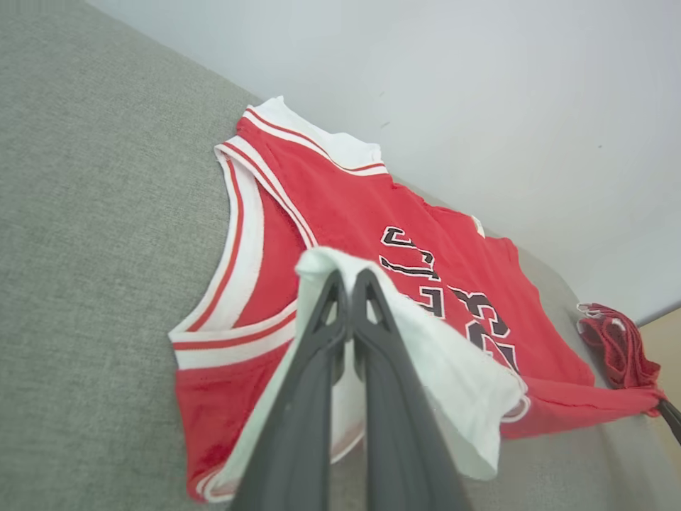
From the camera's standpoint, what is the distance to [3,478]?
106mm

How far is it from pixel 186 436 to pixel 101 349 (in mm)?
51

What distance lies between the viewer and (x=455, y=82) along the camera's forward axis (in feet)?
1.764

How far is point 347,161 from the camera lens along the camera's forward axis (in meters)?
0.361

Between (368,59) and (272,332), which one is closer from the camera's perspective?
(272,332)

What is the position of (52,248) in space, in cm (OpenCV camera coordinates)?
(-13.0, -0.3, 15.4)

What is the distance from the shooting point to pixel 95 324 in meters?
0.146

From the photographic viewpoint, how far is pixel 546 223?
783 mm

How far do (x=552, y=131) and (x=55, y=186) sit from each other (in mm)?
710

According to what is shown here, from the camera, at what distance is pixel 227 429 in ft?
0.490

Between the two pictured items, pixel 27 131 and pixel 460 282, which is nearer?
pixel 27 131

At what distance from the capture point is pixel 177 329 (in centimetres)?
16.4

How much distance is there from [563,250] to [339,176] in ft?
2.571

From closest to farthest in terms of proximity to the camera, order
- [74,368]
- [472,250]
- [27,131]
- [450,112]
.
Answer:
[74,368] < [27,131] < [472,250] < [450,112]

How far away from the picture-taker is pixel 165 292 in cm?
17.1

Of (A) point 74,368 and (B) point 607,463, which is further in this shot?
(B) point 607,463

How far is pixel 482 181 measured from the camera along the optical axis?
67.8cm

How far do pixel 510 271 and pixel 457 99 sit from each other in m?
0.296

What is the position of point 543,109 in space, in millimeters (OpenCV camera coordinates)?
(345, -248, 583)

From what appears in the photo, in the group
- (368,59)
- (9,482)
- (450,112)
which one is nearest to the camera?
(9,482)

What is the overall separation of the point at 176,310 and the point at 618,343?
0.542 metres

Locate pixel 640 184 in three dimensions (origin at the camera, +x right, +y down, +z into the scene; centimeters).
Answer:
(65.4, -15.5, 72.6)

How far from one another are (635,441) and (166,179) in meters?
0.578
